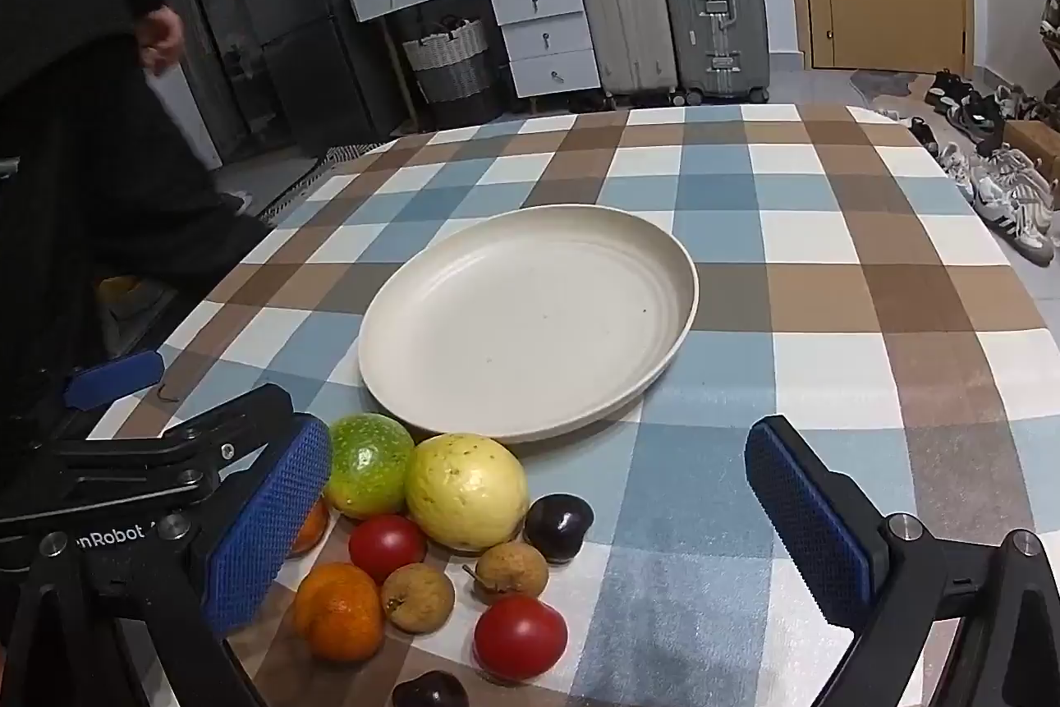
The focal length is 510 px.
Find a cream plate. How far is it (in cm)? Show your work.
Position in the image: (525, 325)
Opposite edges: (360, 366), (697, 282)
Size in the image = √((697 - 360)² + (366 - 282)²) = 347 px
Real size ≈ 20.1 cm
Distance from the camera = focal length · real size / size in the image = 510 · 20.1 / 347 = 29.5 cm
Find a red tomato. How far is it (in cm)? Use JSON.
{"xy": [521, 636], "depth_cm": 14.1}
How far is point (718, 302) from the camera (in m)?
0.300
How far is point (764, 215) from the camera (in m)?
0.366
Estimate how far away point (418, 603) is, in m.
0.163
